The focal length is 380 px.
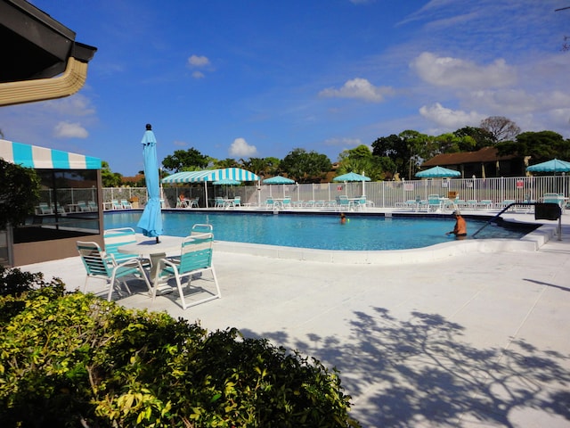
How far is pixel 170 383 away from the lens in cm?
165

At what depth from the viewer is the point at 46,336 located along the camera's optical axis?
233 cm

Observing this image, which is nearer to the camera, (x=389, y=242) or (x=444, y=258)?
(x=444, y=258)

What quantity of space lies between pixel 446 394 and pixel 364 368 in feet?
2.07

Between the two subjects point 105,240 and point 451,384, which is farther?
point 105,240

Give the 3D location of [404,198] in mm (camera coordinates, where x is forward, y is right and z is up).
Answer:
(23062, 7199, 937)

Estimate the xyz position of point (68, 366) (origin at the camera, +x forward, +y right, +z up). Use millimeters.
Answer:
(1921, -1085, -760)

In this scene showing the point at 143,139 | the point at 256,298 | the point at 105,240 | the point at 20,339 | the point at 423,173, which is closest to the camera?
the point at 20,339

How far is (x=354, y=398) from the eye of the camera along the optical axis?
267 centimetres

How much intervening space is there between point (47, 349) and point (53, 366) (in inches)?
14.9

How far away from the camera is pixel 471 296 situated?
4.78 metres

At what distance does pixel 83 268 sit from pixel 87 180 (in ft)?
12.0

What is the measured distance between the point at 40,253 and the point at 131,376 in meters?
8.00

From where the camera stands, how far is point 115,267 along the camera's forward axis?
494 centimetres

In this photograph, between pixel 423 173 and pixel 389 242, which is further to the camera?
pixel 423 173

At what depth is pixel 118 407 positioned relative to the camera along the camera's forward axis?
1460 millimetres

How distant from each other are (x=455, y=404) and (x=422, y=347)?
87 centimetres

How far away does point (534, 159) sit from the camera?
37250 mm

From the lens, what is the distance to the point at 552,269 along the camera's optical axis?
239 inches

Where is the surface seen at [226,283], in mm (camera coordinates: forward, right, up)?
(5812, -884, -1059)

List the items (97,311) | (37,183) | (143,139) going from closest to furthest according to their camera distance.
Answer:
1. (97,311)
2. (37,183)
3. (143,139)

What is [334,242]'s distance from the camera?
12156mm

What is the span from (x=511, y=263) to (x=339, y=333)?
14.7 ft
